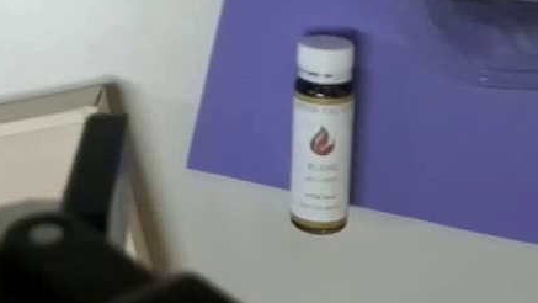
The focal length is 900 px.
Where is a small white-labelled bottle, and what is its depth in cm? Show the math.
Pixel: (325, 54)
Edges: (317, 233), (327, 36)
Size in pixels = sqrt((327 - 317)^2 + (233 - 36)^2) = 197 px
Physical size: about 8.0 cm
Distance = focal length * physical size / size in pixels = 900 * 8.0 / 197 = 36.5 cm
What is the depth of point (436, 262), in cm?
39.7
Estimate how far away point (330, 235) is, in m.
0.40
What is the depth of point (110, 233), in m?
0.13
